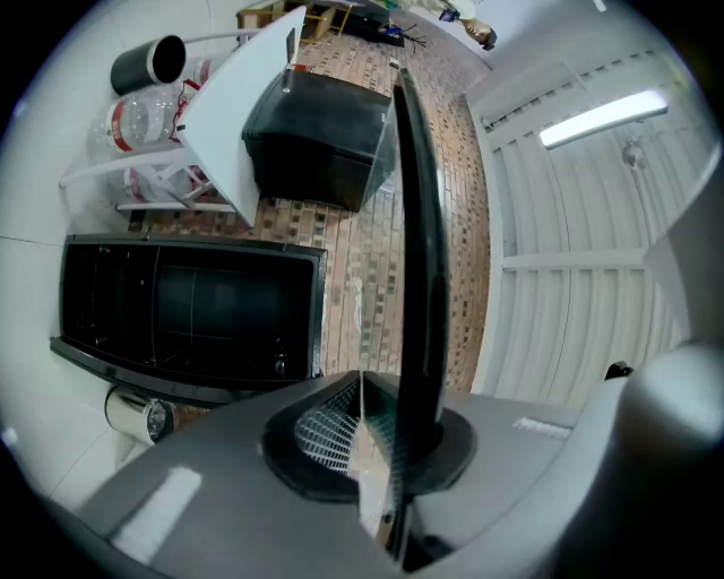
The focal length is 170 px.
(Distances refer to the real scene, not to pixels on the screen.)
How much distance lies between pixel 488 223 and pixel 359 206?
1.30m

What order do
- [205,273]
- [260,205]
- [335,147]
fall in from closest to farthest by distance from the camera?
[335,147]
[205,273]
[260,205]

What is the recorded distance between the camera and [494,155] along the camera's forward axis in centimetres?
155.5

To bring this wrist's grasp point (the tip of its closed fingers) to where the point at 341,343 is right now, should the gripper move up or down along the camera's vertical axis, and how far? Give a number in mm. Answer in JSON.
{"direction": "down", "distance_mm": 228}

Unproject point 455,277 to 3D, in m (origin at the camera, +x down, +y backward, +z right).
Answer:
(-0.080, -1.130, 0.664)

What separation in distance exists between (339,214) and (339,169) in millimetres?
326

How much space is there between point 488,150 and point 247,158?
7.942 feet

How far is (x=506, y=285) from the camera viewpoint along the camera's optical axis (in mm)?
1453

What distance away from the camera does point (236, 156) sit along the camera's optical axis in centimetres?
35.5

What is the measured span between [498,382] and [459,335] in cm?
101.5

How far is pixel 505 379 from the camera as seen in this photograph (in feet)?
4.43

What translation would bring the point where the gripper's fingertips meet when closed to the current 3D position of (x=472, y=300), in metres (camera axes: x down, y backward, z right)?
(0.038, -1.102, 0.860)

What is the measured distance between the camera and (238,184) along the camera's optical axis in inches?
16.83

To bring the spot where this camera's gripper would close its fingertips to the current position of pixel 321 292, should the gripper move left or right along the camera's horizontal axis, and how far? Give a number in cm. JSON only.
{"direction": "left", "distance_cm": 11.2}

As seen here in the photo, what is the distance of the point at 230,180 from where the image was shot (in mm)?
365

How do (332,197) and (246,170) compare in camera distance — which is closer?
(246,170)

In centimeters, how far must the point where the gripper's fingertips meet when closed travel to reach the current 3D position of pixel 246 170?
70.9

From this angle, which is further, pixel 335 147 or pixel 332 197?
pixel 332 197

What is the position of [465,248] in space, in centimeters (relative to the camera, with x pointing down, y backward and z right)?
(-31.1, -117.2, 78.8)

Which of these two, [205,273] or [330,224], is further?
[330,224]

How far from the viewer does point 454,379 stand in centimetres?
118.1

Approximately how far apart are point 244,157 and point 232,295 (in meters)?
0.51

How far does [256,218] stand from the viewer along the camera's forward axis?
27.29 inches

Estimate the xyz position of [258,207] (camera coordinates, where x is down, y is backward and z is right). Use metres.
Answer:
(-0.387, -0.693, -0.493)

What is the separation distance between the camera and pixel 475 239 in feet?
4.01

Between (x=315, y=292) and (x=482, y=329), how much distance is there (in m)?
1.49

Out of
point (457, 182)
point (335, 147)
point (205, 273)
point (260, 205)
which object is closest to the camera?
point (335, 147)
